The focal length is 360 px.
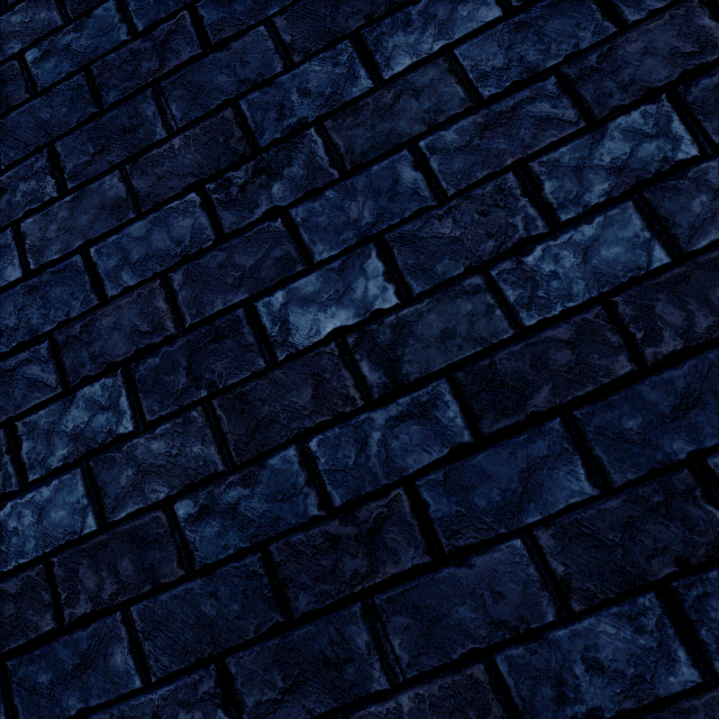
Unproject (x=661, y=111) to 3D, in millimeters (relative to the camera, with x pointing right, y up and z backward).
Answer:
(701, 576, -836)

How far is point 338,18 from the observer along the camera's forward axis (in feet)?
3.28

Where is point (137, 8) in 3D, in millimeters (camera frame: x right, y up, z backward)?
(-685, 1084, -1110)

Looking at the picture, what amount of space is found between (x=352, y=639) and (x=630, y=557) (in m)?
0.61

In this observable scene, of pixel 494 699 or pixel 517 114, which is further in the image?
pixel 517 114

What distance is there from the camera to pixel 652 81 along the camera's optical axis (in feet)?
2.78

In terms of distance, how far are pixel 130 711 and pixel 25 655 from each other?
0.32 meters

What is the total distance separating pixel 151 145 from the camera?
1037 mm

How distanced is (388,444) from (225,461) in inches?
15.9

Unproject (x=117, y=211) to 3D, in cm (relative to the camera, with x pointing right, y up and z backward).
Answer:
(-69, 42, -103)

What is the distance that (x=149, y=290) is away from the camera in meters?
0.98

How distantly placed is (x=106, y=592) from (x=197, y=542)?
27cm

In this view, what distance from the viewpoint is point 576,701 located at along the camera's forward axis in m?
0.71

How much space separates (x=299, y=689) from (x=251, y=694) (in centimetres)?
11

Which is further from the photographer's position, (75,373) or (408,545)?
(75,373)

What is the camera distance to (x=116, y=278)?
1.00 meters

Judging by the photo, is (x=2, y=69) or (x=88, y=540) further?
(x=2, y=69)

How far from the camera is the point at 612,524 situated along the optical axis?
744mm

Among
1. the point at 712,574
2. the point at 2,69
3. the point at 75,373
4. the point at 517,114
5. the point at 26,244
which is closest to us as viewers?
the point at 712,574

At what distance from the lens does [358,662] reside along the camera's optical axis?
78 centimetres

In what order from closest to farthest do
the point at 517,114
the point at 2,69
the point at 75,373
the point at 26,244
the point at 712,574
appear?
the point at 712,574 → the point at 517,114 → the point at 75,373 → the point at 26,244 → the point at 2,69

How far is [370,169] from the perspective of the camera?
3.04 ft

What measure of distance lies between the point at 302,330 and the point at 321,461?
0.32 m
